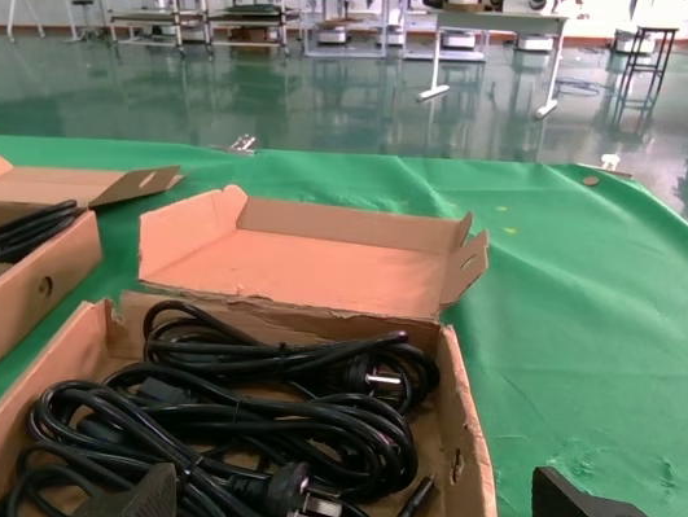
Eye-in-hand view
range to the surface at (324, 3) - 14.2 ft
estimated depth of the surface at (586, 122) - 10.4 ft
nearer the camera, the surface at (14, 11) or the surface at (408, 362) - The surface at (408, 362)
